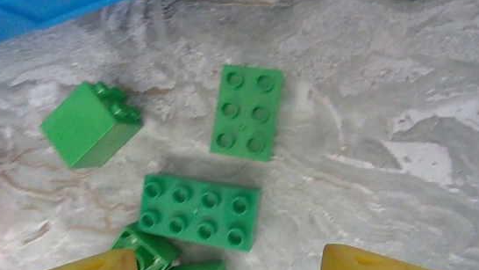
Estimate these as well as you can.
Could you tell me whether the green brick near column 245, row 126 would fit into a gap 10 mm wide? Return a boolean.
False
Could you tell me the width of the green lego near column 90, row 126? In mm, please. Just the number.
50
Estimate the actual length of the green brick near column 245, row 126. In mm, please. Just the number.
47
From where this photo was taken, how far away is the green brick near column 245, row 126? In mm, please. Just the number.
178
